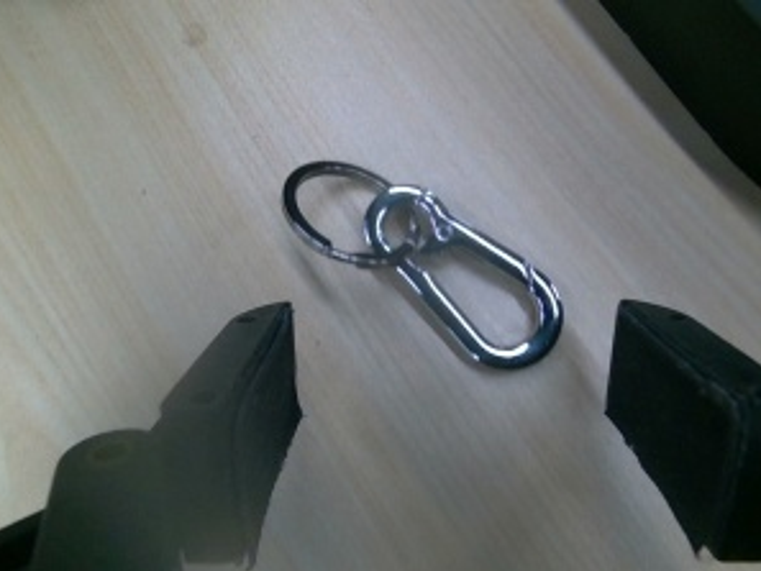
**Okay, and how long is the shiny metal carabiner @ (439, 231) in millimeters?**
50 millimeters

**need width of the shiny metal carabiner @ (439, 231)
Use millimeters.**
20 millimeters

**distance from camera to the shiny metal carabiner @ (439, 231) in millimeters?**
124 millimeters

